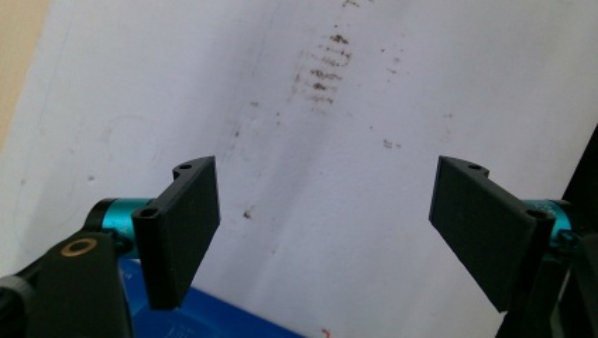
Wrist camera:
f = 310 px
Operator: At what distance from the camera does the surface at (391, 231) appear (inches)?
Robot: 11.1 inches or so.
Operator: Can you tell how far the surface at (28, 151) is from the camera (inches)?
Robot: Looks like 11.6 inches.
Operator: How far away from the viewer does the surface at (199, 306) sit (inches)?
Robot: Close to 10.8 inches.
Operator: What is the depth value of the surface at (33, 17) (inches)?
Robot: Estimated at 11.3 inches.
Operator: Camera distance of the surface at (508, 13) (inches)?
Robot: Roughly 10.4 inches.
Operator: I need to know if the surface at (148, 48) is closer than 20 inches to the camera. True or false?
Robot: true
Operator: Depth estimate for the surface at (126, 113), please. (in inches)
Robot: Roughly 11.3 inches from the viewpoint.
